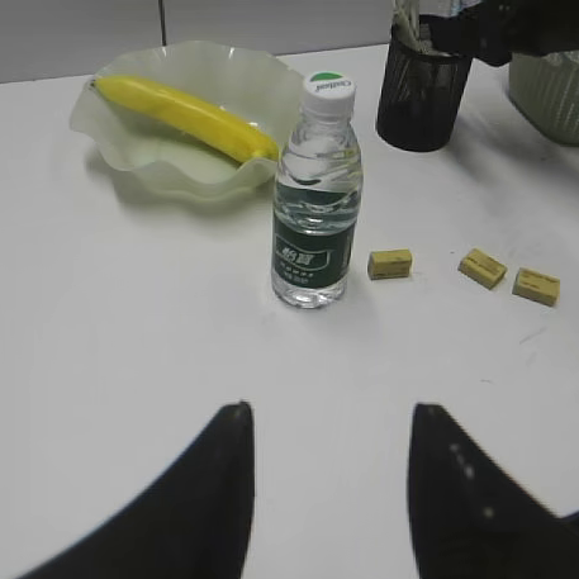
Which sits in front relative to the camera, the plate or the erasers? the erasers
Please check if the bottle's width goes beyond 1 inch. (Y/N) Y
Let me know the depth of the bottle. 15.4 inches
